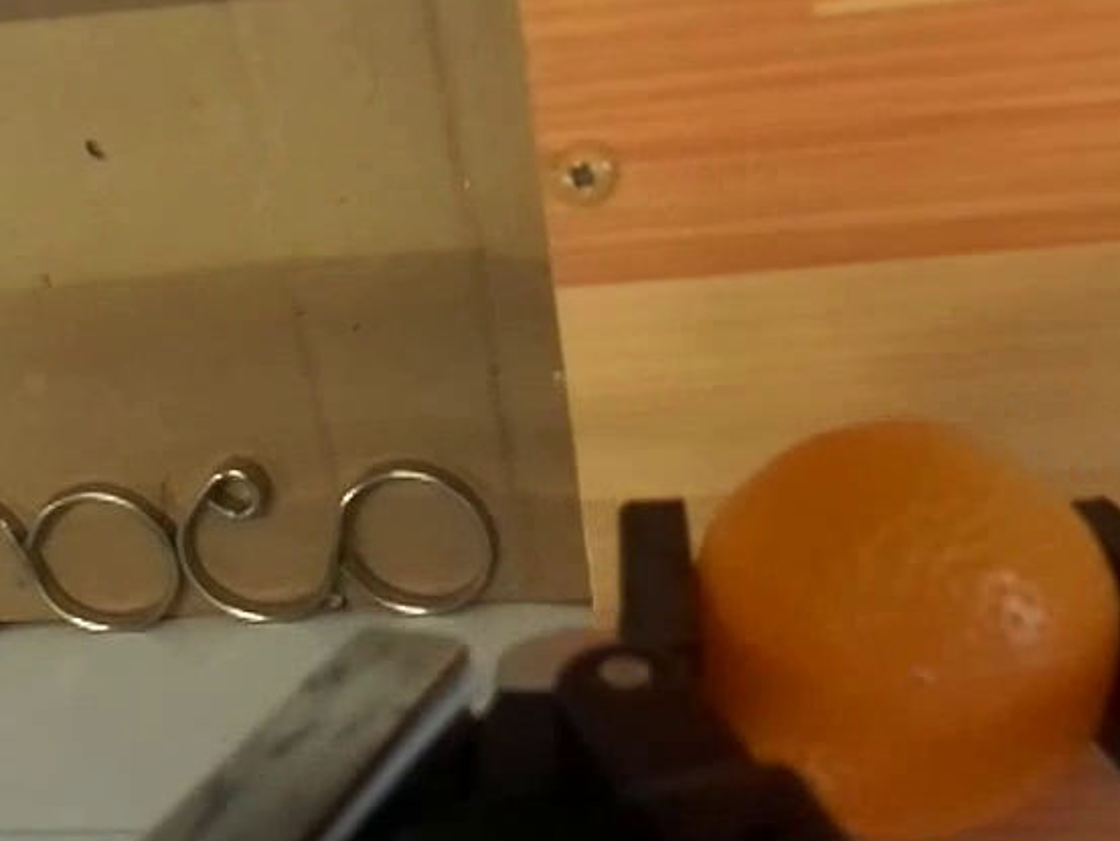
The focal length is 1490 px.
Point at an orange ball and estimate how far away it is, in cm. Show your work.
Location: (914, 613)
Edge pixels: (742, 486), (1072, 761)
Size in the image = sqrt((1072 - 742)^2 + (761 - 486)^2) = 430 px
Real size: about 4.3 cm
Depth = focal length * real size / size in the image = 1490 * 4.3 / 430 = 14.9 cm
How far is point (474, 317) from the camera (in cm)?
29.3
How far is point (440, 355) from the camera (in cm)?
29.8
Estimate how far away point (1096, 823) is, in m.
0.206
